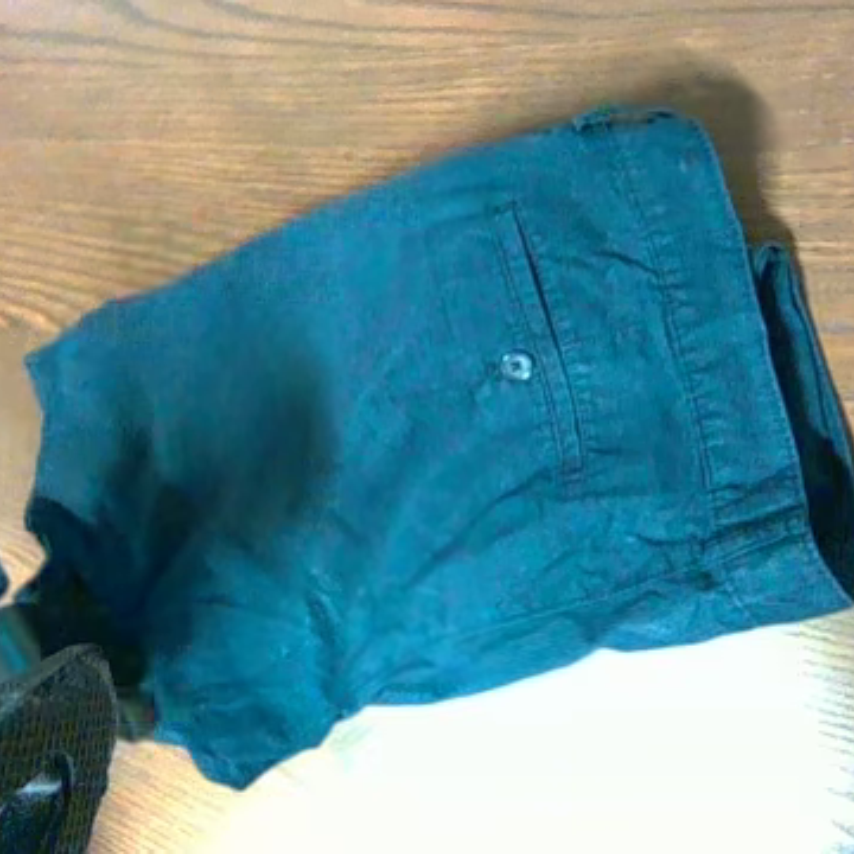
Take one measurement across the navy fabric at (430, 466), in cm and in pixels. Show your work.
Physical size ≈ 26.7 cm
Endpoints: (351, 197), (494, 684)
Apparent size = sqrt((494 - 351)^2 + (684 - 197)^2) = 508 px
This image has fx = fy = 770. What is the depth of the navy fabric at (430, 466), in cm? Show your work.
Distance = focal length * physical size / apparent size = 770 * 26.7 / 508 = 40.5 cm
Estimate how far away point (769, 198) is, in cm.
36.3
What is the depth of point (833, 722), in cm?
34.8
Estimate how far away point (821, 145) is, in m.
0.35
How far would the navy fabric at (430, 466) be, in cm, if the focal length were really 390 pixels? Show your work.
Distance = focal length * physical size / apparent size = 390 * 26.7 / 508 = 20.5 cm
